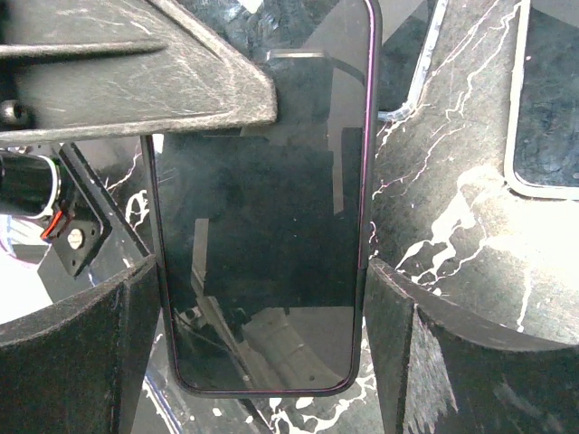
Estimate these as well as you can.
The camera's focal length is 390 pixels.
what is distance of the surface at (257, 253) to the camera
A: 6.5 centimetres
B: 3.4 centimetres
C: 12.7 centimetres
C

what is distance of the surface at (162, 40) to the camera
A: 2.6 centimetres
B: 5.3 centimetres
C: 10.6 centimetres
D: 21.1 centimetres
C

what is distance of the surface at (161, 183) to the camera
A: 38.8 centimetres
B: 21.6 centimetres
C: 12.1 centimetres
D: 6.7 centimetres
C

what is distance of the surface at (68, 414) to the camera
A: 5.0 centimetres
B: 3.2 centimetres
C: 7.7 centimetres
C

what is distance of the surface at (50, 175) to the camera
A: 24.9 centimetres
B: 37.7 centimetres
B

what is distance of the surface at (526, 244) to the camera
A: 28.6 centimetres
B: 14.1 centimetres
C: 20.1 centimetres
C

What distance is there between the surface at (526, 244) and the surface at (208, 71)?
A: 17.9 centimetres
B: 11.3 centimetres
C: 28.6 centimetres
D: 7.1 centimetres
A

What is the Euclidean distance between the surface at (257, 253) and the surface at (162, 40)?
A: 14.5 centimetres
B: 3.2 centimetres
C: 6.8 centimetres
C

